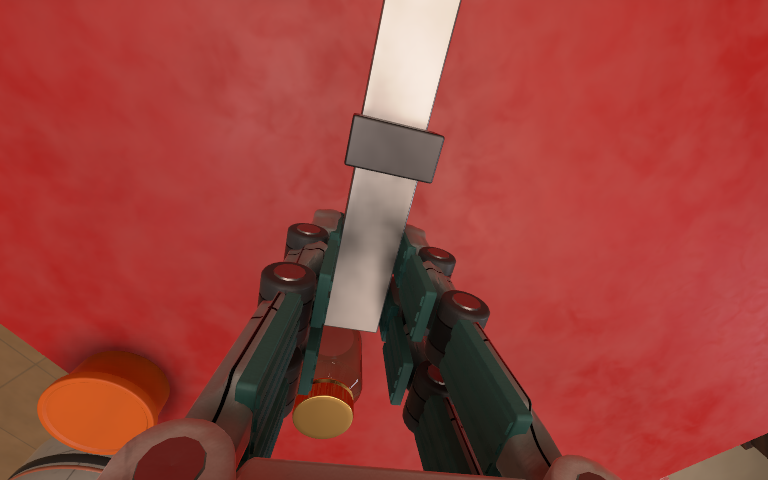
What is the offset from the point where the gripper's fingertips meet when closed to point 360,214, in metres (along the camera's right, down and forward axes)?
(0.000, -0.029, -0.009)

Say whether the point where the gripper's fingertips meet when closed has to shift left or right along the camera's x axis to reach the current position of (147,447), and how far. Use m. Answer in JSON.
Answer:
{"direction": "left", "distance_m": 0.021}

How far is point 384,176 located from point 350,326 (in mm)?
72

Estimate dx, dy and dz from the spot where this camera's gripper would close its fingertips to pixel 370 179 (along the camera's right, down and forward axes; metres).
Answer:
(0.004, -0.042, -0.014)

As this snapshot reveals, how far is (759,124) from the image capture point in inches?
12.47

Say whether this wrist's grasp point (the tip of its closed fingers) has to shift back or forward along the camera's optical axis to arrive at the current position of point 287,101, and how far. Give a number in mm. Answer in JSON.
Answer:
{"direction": "forward", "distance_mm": 132}

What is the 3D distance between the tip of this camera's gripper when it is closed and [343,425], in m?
0.195

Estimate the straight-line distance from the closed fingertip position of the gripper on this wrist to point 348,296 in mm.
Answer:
10

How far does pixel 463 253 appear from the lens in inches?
13.59

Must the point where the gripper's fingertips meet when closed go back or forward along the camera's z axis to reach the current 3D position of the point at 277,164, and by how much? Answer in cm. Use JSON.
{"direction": "forward", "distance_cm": 15.1}

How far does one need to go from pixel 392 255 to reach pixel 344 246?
0.021 meters

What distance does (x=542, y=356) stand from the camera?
0.406 m

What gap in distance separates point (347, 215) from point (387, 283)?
0.036 m

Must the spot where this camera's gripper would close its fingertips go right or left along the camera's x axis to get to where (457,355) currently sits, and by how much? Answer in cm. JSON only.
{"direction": "right", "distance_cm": 2.9}

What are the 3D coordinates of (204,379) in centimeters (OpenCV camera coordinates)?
(-20.2, 15.7, 38.2)

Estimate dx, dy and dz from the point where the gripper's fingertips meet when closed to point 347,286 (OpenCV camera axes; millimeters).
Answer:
(-7, 2, 3)

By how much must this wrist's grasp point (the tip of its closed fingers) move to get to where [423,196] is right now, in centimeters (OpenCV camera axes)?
(4.7, -6.0, 17.2)

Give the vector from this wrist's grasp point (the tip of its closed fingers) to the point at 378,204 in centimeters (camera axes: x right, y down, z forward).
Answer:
(0.7, -3.3, -1.0)

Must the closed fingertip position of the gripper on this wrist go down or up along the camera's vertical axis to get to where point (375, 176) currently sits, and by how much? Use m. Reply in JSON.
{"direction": "up", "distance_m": 0.044}

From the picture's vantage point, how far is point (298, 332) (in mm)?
94
